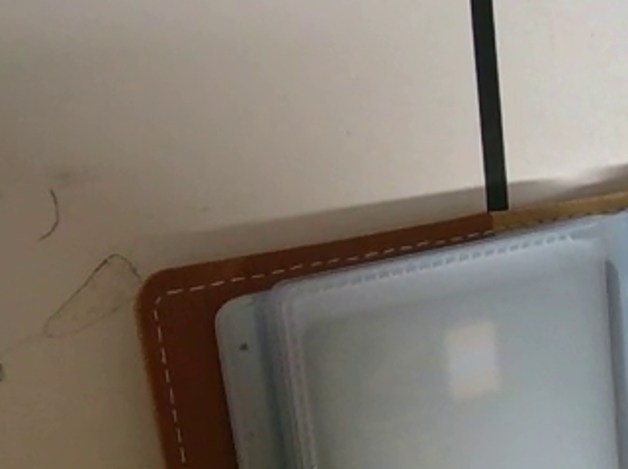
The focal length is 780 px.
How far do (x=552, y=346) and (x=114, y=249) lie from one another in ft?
0.23

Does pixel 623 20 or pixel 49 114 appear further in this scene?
pixel 623 20

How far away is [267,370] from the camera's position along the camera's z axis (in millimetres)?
109

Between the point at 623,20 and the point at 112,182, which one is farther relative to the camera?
the point at 623,20

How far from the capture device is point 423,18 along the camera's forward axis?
0.12 m

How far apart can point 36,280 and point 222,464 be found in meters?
0.04

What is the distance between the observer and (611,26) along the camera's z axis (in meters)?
0.13

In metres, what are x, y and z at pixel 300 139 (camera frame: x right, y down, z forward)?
(-0.002, -0.014, 0.118)

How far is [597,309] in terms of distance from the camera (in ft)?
0.41

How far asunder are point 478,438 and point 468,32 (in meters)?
0.06

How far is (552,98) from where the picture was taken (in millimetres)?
130

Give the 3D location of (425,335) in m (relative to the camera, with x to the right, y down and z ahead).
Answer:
(0.016, 0.015, 0.115)

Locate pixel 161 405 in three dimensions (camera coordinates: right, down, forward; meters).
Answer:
(-0.021, 0.024, 0.106)

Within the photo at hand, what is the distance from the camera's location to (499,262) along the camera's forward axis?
0.12 metres

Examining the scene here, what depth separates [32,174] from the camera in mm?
106

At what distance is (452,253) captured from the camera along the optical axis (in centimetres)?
11.5

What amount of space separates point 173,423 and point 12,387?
0.02 metres

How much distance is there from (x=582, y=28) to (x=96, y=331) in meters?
0.09

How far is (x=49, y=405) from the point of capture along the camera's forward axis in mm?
108

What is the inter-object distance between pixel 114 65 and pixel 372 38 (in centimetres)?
3.9
